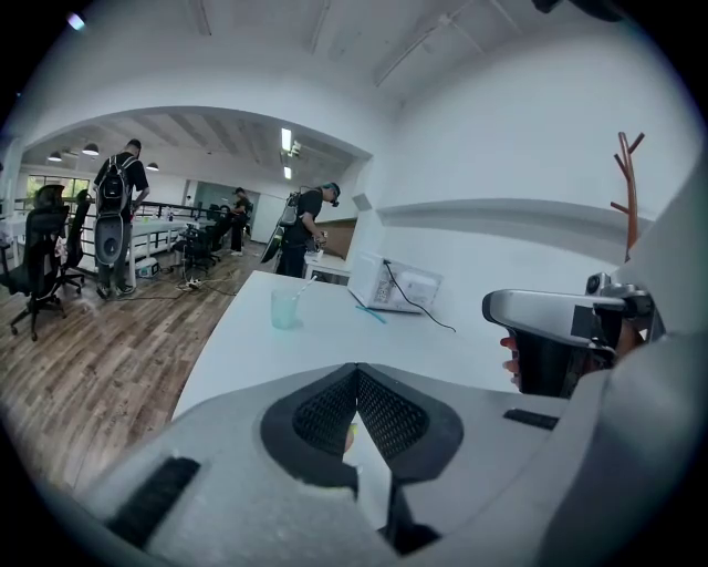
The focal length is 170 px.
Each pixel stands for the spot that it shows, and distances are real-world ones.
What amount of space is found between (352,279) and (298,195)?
3.935ft

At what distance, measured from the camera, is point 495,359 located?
0.573 metres

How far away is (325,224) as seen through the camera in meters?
4.270

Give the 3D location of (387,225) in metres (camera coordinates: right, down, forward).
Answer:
(0.380, -0.654, 1.795)

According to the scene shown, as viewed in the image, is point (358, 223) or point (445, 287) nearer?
point (445, 287)

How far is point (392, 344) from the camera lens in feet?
1.722

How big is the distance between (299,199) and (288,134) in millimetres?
2367

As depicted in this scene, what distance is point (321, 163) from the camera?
3.861m

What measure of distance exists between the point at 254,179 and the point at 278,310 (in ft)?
20.046

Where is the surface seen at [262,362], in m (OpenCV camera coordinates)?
(-0.188, 0.163, 0.301)

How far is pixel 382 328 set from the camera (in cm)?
63.0

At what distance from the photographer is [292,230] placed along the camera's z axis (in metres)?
1.594

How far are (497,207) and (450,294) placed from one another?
0.607m

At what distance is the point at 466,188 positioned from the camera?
85.0cm

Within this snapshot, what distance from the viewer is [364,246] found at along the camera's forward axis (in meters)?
1.911

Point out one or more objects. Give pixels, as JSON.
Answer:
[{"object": "white straw", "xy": [306, 285]}]

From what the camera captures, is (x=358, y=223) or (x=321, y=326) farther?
(x=358, y=223)
